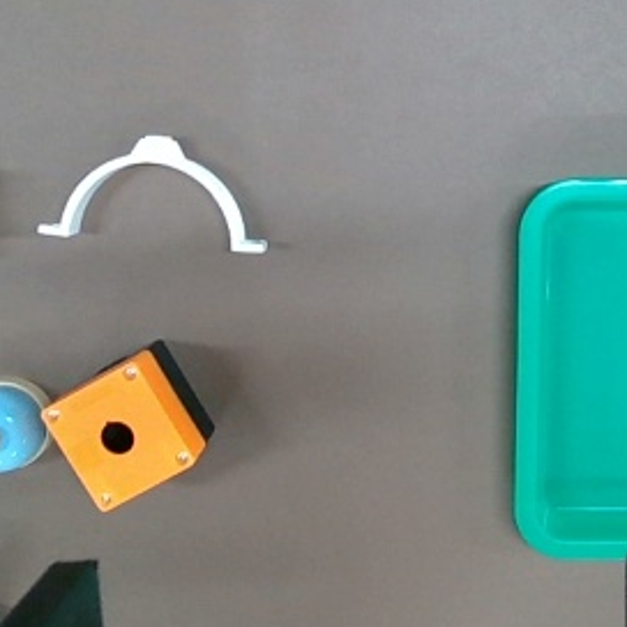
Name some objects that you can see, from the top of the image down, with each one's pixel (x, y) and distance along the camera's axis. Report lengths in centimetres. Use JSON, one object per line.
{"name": "white curved handle", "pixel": [148, 150], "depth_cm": 59.2}
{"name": "orange black box", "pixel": [139, 422], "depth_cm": 56.6}

